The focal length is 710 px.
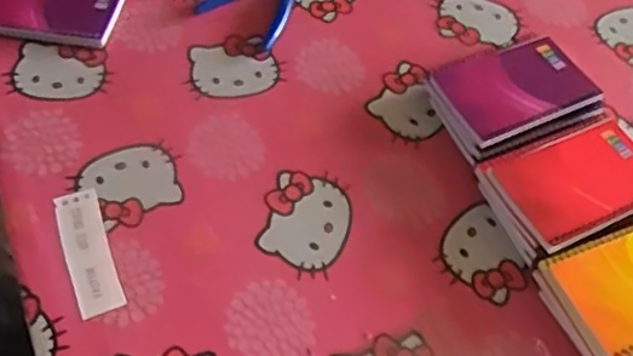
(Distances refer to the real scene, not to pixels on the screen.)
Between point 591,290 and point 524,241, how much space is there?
6.5 cm

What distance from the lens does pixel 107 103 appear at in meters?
0.625

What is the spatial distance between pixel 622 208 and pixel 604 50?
210 millimetres

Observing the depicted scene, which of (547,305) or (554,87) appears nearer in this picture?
(547,305)

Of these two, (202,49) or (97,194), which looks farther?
(202,49)

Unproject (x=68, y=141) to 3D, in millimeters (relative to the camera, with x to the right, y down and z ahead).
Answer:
(-207, -31, 596)

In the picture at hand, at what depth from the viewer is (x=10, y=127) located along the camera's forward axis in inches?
23.73

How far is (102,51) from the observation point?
65.2cm

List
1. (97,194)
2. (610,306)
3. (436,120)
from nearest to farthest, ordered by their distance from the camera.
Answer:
(610,306), (97,194), (436,120)

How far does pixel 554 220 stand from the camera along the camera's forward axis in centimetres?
54.7

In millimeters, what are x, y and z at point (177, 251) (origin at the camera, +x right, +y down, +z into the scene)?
(-105, 55, 542)

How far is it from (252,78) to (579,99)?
0.290 metres

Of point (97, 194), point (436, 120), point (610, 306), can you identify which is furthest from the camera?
point (436, 120)

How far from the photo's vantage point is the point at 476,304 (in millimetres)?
535

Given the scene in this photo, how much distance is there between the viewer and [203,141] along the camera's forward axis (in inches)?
23.79

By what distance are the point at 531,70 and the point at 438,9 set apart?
5.09 inches

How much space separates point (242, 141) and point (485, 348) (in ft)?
0.843

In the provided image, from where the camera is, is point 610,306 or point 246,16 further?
point 246,16

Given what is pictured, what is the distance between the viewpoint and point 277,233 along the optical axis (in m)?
0.558

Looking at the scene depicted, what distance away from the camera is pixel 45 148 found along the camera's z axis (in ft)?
1.939

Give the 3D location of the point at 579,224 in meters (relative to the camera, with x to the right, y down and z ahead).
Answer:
(0.202, 0.036, 0.547)

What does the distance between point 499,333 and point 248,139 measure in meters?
0.255

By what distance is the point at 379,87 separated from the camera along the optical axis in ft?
2.129
